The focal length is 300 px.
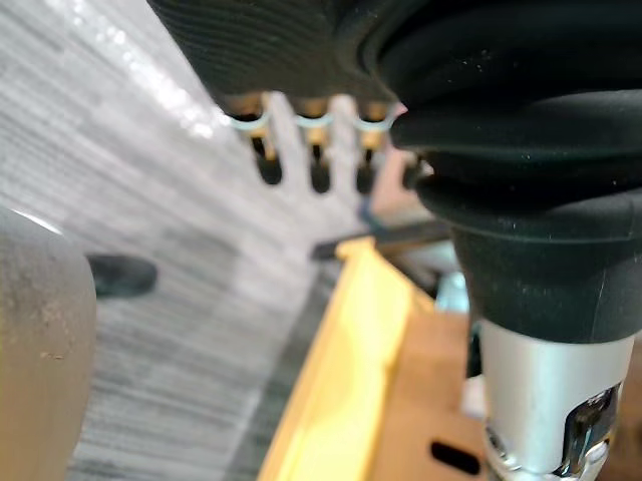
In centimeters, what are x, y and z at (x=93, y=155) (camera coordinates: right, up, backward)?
(-36.6, 14.5, -46.7)

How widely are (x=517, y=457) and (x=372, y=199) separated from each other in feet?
2.131

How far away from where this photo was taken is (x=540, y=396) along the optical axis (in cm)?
9.0

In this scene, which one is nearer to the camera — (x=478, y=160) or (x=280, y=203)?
(x=478, y=160)

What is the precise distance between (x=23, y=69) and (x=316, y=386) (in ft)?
2.029

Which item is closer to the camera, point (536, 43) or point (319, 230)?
point (536, 43)

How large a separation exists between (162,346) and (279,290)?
23.0 cm

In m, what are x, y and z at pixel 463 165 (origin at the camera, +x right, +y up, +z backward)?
(0.028, 0.018, -0.064)

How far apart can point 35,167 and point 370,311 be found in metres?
0.538

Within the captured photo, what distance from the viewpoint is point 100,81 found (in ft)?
1.590

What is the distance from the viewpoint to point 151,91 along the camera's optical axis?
20.88 inches

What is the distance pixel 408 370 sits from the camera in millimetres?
505

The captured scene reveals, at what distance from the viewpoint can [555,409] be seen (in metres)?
0.095

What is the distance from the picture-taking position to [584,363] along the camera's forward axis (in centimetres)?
7.7

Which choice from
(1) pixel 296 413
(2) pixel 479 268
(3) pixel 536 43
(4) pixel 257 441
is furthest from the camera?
(4) pixel 257 441

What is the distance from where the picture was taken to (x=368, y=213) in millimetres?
724

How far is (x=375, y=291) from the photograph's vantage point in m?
0.521

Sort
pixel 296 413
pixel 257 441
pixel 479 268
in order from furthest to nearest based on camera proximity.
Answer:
pixel 257 441 → pixel 296 413 → pixel 479 268

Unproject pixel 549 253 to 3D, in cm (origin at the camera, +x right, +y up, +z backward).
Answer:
(4.3, -0.1, -6.0)

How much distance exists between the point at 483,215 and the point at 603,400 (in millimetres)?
79

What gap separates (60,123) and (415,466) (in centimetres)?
71.4

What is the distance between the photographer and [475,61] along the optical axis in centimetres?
5.2

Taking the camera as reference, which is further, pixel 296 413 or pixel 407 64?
pixel 296 413
